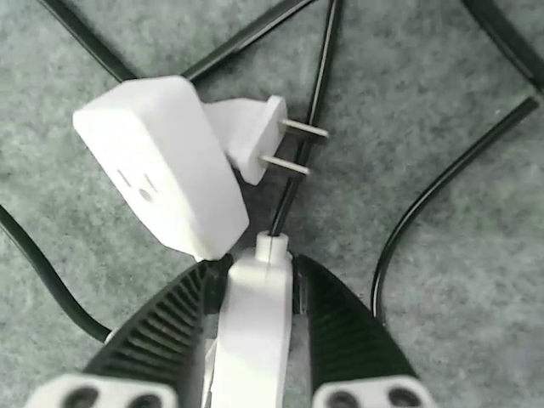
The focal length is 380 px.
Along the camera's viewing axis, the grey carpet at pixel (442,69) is 9.7 centimetres out.
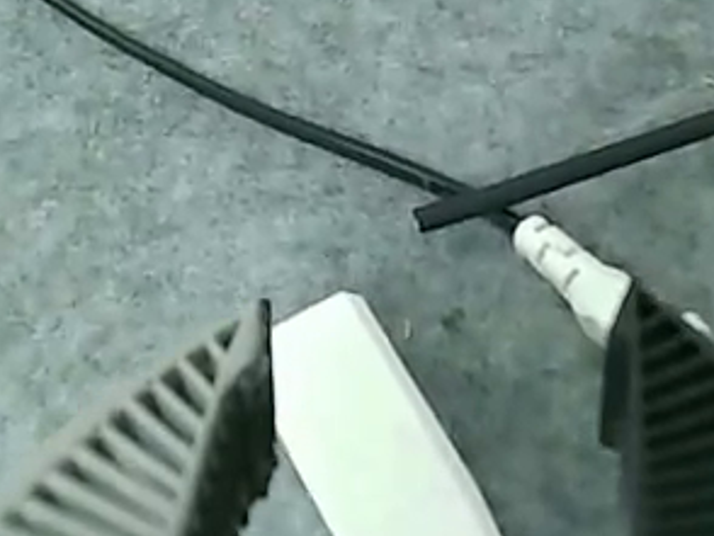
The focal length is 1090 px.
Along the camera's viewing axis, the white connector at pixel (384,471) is 16.1 centimetres out.
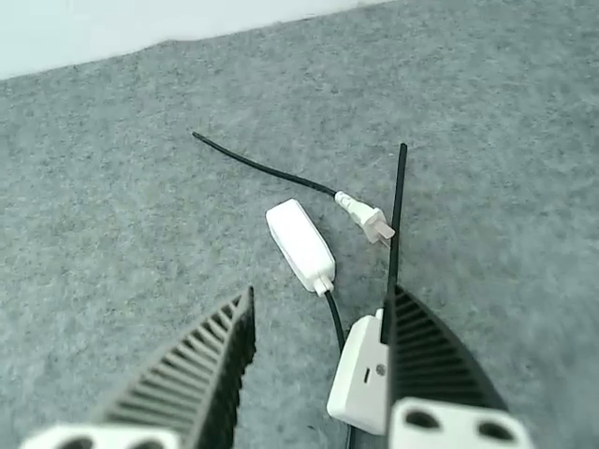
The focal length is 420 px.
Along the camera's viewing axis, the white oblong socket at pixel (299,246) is 23.4 centimetres out.
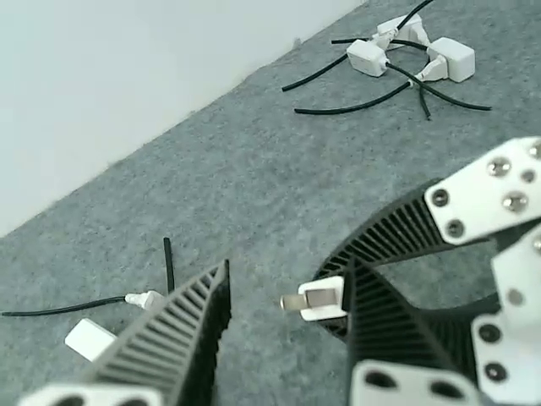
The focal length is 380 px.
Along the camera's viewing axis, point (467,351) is 10.6 centimetres out.
